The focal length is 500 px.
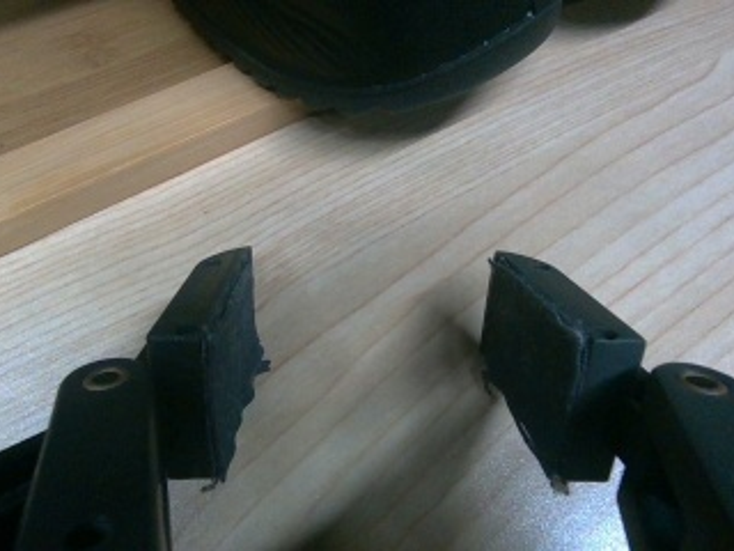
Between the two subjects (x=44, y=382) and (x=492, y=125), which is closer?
(x=44, y=382)

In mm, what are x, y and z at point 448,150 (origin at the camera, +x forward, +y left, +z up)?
(139, -22, 34)

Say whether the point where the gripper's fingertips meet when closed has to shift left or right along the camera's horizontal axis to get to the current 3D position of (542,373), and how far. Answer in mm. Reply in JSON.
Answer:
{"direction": "right", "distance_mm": 26}

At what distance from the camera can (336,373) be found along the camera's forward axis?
4.18 inches

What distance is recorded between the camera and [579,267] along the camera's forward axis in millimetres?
124

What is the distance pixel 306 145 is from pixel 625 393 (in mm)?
98

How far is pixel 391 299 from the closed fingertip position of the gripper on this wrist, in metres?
0.006

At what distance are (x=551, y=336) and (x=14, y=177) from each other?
120mm

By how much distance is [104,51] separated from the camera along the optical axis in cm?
14.1

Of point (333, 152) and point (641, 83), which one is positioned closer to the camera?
point (333, 152)

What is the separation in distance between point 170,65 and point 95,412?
116 millimetres

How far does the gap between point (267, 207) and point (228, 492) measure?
67 mm

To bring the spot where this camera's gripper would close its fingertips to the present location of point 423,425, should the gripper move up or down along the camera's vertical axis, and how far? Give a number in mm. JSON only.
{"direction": "down", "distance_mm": 23}

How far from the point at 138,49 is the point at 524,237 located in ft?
0.402

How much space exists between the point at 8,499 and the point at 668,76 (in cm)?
19.4

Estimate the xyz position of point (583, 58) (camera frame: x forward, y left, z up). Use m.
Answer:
(0.163, -0.068, 0.069)

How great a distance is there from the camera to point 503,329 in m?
0.088

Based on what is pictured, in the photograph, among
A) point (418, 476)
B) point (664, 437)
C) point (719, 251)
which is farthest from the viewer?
point (719, 251)

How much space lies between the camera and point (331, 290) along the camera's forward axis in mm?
116

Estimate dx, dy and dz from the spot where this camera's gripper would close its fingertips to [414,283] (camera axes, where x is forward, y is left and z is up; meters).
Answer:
(0.004, -0.011, 0.006)

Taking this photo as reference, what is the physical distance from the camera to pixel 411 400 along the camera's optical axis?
10.5 cm

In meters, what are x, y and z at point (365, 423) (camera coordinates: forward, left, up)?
(0.102, 0.000, -0.030)

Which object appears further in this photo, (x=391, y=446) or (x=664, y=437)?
(x=391, y=446)

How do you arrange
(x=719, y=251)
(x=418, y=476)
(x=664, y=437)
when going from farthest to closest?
(x=719, y=251), (x=418, y=476), (x=664, y=437)

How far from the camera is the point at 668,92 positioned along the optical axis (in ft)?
0.517

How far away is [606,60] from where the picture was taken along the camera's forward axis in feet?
0.535

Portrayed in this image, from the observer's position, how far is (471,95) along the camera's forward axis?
5.92 inches
